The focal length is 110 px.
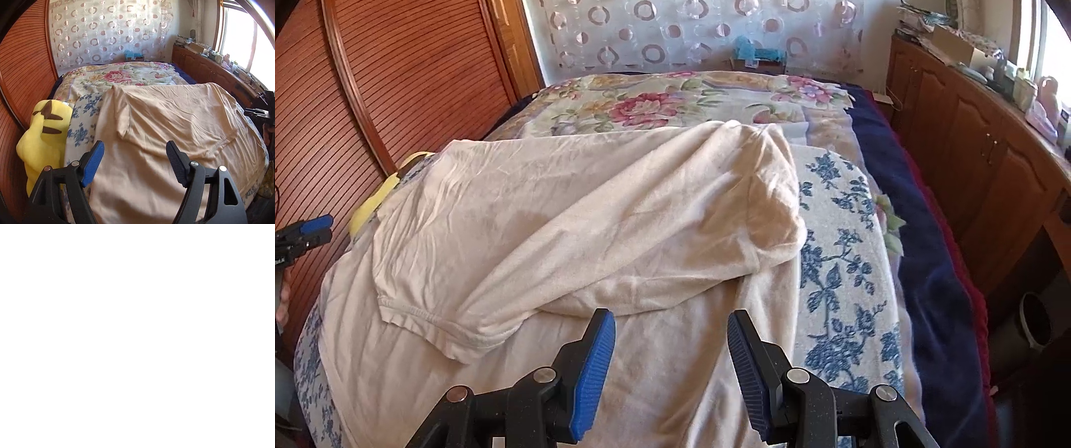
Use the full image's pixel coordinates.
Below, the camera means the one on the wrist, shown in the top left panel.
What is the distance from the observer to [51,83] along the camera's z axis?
758 mm

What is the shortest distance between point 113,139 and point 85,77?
0.954 meters

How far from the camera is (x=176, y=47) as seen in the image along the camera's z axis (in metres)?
1.700

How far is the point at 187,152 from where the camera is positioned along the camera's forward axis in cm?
17.8

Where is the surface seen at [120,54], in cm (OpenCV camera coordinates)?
(-26.0, -110.4, 169.5)

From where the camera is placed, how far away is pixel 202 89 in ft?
1.114

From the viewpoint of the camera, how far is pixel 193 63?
144.5 centimetres

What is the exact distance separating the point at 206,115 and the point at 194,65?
167.0 cm

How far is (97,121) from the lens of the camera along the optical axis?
0.223 m

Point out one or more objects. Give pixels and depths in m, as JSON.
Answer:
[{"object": "wooden sideboard", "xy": [202, 64], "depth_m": 1.260}]

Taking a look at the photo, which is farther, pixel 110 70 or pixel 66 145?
pixel 110 70

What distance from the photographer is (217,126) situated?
0.234m

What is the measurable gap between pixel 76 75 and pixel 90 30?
1029 mm

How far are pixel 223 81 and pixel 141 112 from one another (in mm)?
1474

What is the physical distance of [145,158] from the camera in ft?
0.571

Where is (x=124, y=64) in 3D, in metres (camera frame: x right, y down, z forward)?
(-0.118, -0.585, 1.127)

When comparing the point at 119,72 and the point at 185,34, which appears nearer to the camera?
the point at 119,72

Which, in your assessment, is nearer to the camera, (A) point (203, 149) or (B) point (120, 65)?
(A) point (203, 149)
